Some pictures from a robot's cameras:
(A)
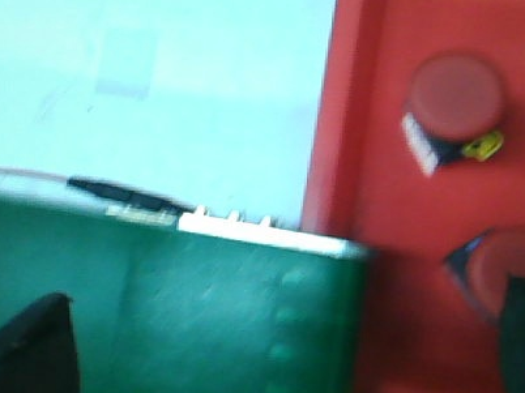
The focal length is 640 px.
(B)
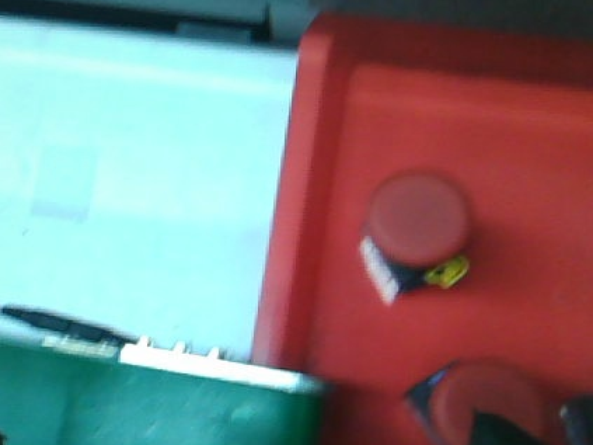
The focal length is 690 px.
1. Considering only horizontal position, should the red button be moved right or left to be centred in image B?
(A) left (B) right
A
